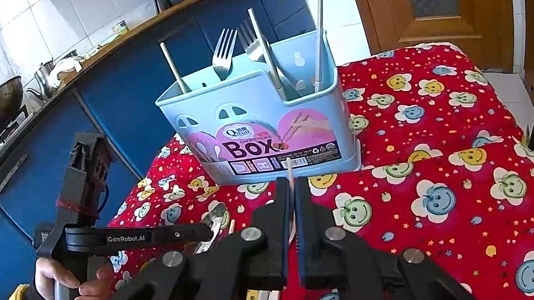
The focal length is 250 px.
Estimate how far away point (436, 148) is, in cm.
23.0
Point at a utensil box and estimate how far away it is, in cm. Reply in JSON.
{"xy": [236, 124], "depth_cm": 23.0}
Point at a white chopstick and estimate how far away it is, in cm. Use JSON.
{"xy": [319, 10], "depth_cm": 21.9}
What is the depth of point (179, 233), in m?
0.209
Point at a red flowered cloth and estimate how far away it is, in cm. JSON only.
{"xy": [448, 182], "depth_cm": 18.3}
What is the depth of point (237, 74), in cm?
27.6
